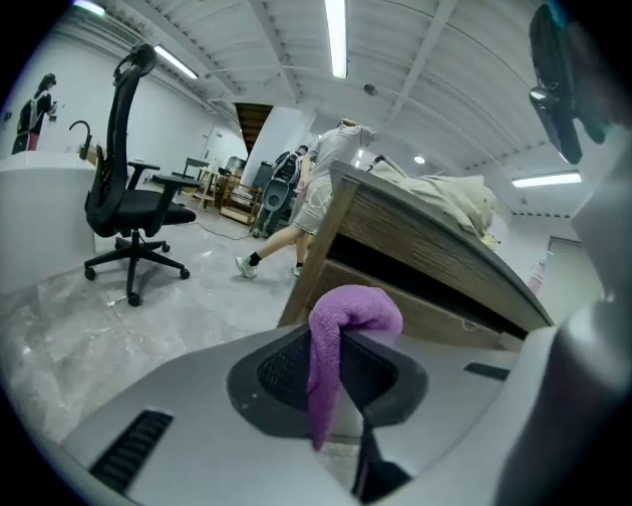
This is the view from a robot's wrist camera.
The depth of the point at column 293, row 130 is 2.378 meters.
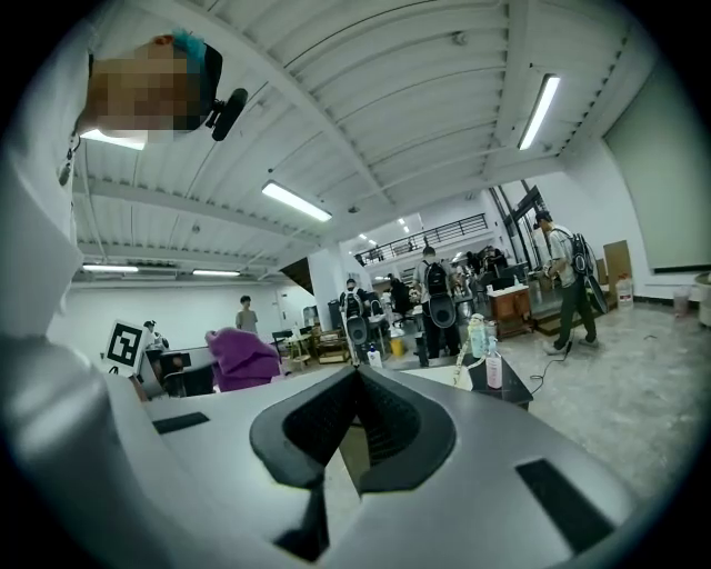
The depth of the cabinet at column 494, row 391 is 0.419 meters.
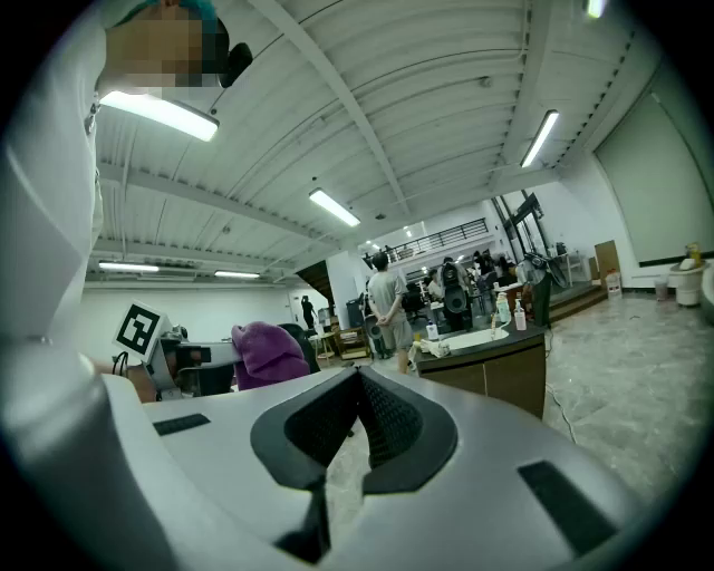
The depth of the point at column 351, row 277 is 4.251 meters.
